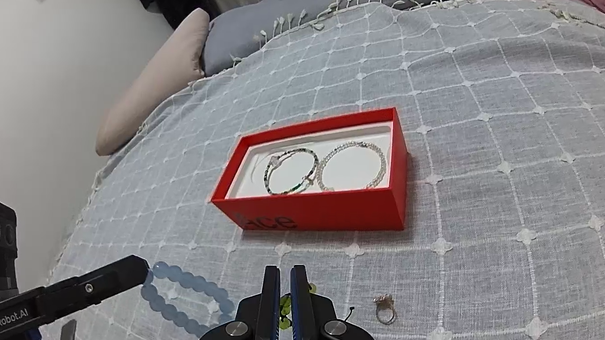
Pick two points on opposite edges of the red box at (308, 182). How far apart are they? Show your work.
Real span ≈ 11.0 cm
Edges: (308, 121), (308, 230)
Apparent span = 230 - 121 = 109 px
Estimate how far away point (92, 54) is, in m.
1.32
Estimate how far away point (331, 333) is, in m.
0.08
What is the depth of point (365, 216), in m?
0.22
